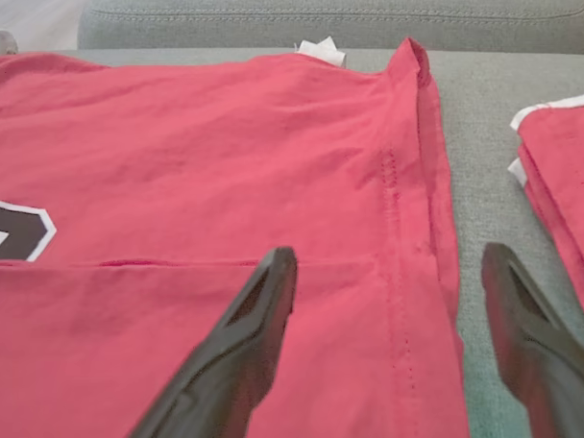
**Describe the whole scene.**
A piece of red cloth with a stitched seam lies on a grey-green upholstered surface, with a black and white patch at its left edge. Another piece of folded red fabric with white edging is on the right. Two dark gripper fingers reach in from the bottom of the view.

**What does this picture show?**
A robot gripper's two dark fingers are held over red fabric spread on a grey-green cushioned surface.

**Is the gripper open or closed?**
It is open.

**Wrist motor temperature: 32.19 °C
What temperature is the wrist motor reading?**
The wrist motor is reading 32.19 °C.

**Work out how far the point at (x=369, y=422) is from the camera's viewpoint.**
The camera is 12.2 cm from the point at (x=369, y=422).

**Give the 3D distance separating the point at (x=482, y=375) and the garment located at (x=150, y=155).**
~16.7 cm

